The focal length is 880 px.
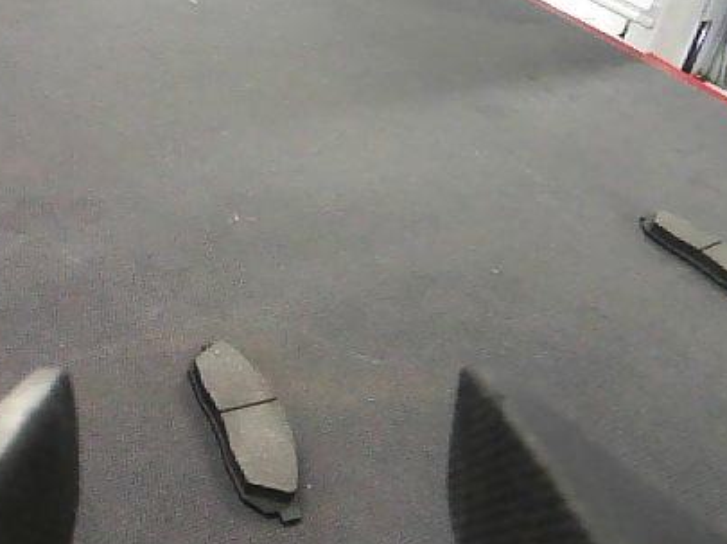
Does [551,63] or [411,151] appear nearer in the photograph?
[411,151]

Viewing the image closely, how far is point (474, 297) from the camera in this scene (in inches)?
23.13

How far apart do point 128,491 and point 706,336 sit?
1.273ft

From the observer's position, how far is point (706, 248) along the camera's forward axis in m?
0.67

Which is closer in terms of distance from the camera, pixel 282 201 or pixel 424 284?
pixel 424 284

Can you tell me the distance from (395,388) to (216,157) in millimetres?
256

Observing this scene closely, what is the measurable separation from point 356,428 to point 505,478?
0.37 meters

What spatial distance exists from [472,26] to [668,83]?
0.22m

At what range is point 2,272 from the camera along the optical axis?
0.50m

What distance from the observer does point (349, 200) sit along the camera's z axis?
0.65 meters

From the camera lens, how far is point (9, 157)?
0.60m

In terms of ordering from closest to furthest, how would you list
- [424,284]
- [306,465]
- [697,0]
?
1. [306,465]
2. [424,284]
3. [697,0]

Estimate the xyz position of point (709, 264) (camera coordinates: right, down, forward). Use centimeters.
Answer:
(24.4, -0.7, 66.7)

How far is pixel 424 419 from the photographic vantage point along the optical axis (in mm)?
487

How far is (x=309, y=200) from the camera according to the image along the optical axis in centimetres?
64.1

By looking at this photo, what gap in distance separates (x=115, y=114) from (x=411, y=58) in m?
0.34

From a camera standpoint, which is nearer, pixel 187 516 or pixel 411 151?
pixel 187 516

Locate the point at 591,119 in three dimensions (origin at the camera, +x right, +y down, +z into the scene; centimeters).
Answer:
(21.4, -14.6, 86.3)

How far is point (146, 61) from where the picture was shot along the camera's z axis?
0.78 meters

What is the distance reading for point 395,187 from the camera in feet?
2.24

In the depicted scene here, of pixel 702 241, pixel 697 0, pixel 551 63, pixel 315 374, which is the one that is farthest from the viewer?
pixel 697 0

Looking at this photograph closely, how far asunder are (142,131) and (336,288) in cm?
22.3

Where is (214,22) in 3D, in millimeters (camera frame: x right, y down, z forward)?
(-152, -256, 884)
